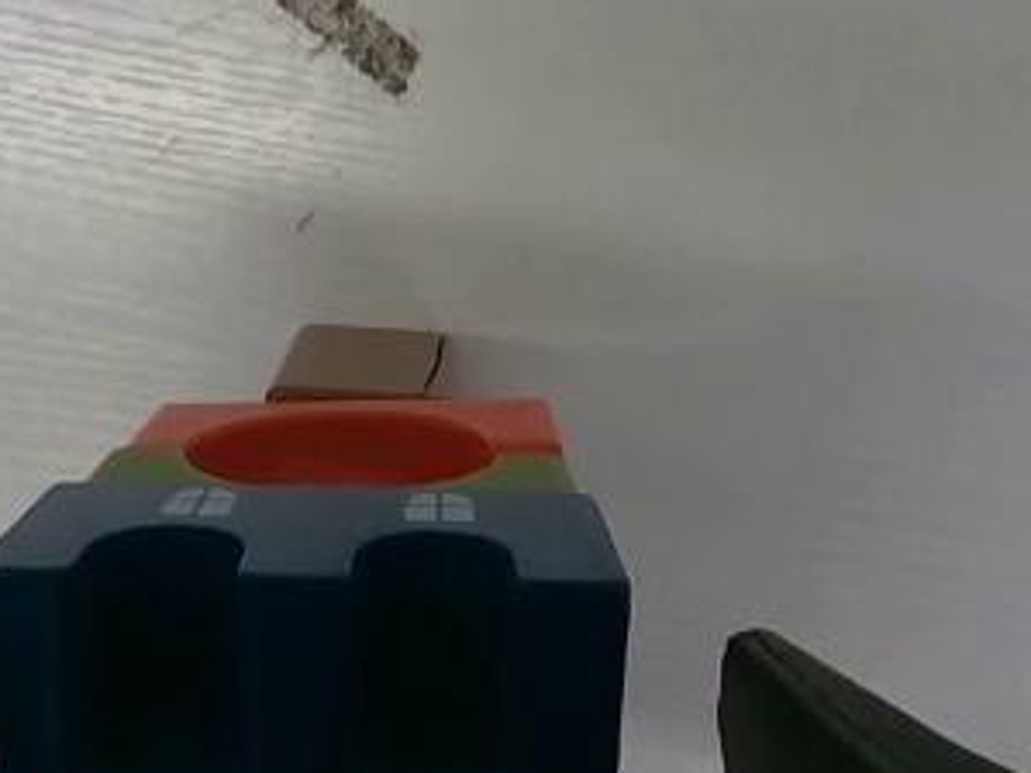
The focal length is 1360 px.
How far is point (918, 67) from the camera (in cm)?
24.8
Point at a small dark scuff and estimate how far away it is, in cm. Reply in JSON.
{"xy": [325, 8], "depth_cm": 24.7}
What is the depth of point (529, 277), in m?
0.260
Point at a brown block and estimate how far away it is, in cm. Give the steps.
Location: (336, 364)
Edges: (283, 364), (442, 360)
Size in the image = √((442 - 283)² + (364 - 360)²) = 159 px
True size ≈ 3.0 cm
Depth = focal length · true size / size in the image = 1360 · 3.0 / 159 = 25.7 cm
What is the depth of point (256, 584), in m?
0.122
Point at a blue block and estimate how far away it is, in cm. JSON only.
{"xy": [312, 657], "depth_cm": 12.3}
